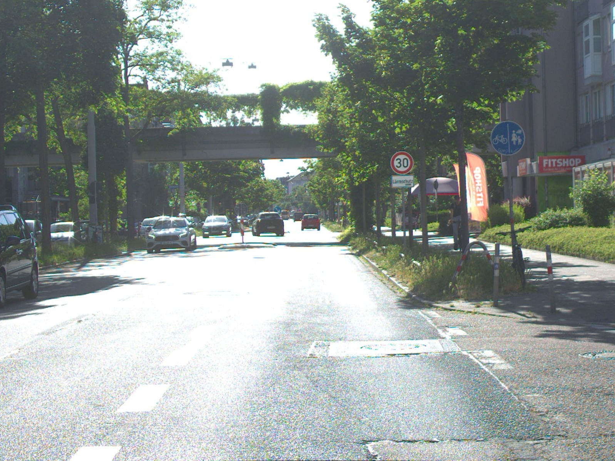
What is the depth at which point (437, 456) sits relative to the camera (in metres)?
8.01

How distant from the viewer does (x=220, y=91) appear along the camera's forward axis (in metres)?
64.5

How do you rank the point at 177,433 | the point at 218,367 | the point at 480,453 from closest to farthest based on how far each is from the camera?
the point at 480,453, the point at 177,433, the point at 218,367

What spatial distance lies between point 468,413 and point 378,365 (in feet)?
9.93

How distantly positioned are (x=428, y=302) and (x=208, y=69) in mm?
47013

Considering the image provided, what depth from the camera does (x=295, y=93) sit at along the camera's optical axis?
7190 cm

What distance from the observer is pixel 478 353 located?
42.8 ft

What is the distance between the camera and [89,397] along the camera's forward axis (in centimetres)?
1061

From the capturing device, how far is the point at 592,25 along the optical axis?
197 ft

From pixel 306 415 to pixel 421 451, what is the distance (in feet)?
5.19

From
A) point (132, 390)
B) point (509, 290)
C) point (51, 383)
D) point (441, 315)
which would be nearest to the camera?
point (132, 390)

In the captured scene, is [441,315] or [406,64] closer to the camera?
[441,315]

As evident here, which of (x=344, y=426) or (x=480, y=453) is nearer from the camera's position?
(x=480, y=453)

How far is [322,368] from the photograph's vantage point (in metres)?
12.1

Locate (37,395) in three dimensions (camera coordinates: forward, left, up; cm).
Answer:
(1089, 222, -135)

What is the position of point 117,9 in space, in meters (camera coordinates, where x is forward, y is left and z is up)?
(39.28, 5.66, 6.55)

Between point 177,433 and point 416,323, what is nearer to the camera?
point 177,433

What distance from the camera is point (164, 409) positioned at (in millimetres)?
9973

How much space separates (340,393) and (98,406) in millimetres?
1933

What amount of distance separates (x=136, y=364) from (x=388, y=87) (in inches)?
767

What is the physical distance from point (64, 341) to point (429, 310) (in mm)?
6591

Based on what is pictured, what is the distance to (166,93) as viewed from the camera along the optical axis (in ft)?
211

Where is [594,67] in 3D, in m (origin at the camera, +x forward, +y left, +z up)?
(60.05, -13.11, 7.42)
